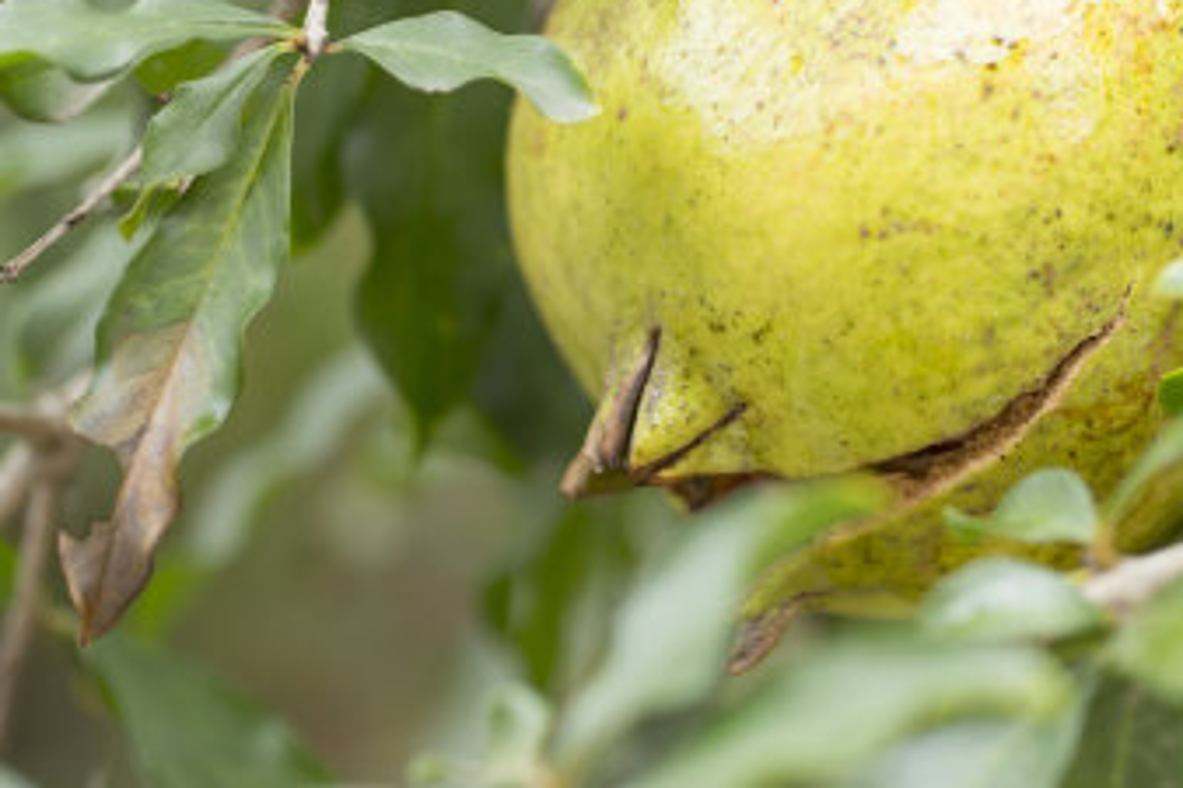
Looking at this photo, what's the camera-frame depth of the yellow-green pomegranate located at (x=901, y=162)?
12 in
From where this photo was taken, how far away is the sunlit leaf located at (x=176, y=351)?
12 in
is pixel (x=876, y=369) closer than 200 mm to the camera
no
